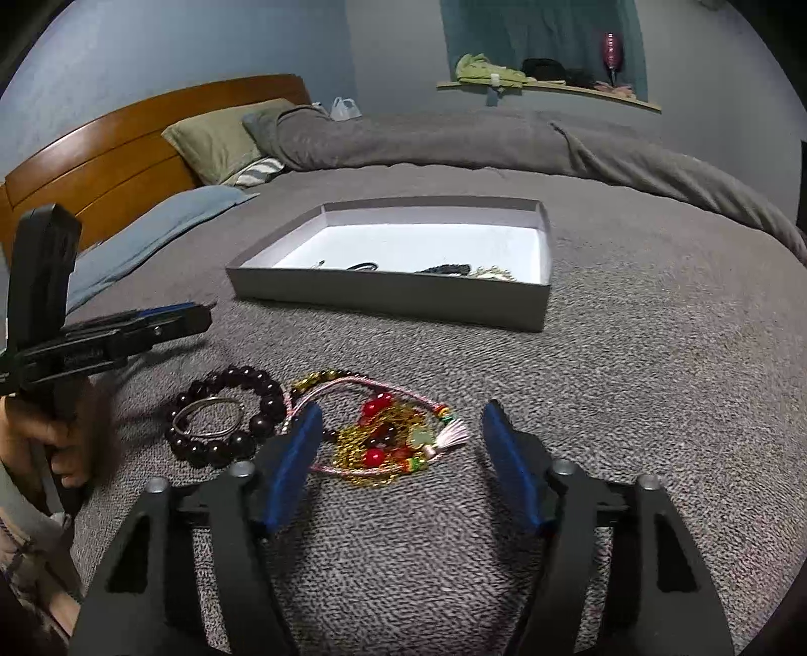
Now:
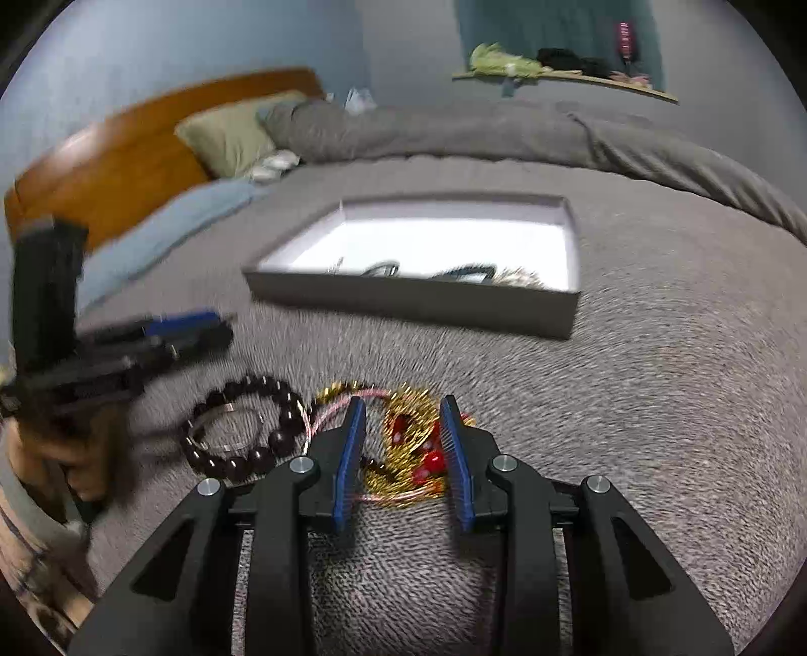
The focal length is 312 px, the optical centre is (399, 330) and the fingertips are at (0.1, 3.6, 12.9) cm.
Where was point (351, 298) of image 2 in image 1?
[331, 294]
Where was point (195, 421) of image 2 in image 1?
[178, 411]
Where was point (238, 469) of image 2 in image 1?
[219, 453]
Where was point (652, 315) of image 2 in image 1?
[625, 309]
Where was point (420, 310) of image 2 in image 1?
[397, 305]
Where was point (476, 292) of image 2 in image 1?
[451, 286]
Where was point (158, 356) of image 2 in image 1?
[140, 328]
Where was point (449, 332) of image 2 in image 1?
[425, 326]
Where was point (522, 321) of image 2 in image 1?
[495, 315]
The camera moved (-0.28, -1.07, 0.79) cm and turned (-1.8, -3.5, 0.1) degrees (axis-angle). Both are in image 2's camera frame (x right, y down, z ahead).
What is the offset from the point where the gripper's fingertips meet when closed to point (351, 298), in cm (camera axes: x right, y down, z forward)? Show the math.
In image 1: (331, 294)
Lens distortion: small
Corrected for the turn = (331, 294) rotated by (1.8, 3.5, -0.1) degrees = (350, 285)
Parallax in y = 285 - 298 = -13 px
Pixels from centre = 285 - 330 = -45 px
Depth = (focal length * move down - pixels from centre * move ahead) / parallax = (312 * (-1.07) - (-45) * 0.79) / (-13) = (-333.84 - (-35.55)) / (-13) = -298.29 / (-13) = 22.9 cm
Right of the camera = (x - centre x) * depth / focal length = (351 - 399) * 22.9 / 312 = -3.5 cm
Down from the camera = (y - centre y) * depth / focal length = (298 - 330) * 22.9 / 312 = -2.3 cm
Offset = (right, down, depth) - fingertips = (-3.5, -2.3, 22.9) - (0.1, 3.6, 12.9) = (-3.6, -5.9, 10.0) cm
Would the fingertips close on that exact spot? no
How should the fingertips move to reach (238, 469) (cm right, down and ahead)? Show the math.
In image 1: (219, 453)
Lens distortion: significant, but it mostly cancels in the depth
Corrected for the turn = (219, 453) rotated by (1.8, 3.5, -0.1) degrees = (246, 438)
Parallax in y = 438 - 469 = -31 px
Pixels from centre = 438 - 330 = 108 px
Depth = (focal length * move down - pixels from centre * move ahead) / parallax = (312 * (-1.07) - 108 * 0.79) / (-31) = (-333.84 - 85.32) / (-31) = -419.16 / (-31) = 13.5 cm
Right of the camera: about -8.4 cm
Down from the camera: about 7.2 cm
Offset = (right, down, depth) - fingertips = (-8.4, 7.2, 13.5) - (0.1, 3.6, 12.9) = (-8.5, 3.6, 0.6) cm
Would the fingertips close on that exact spot? no
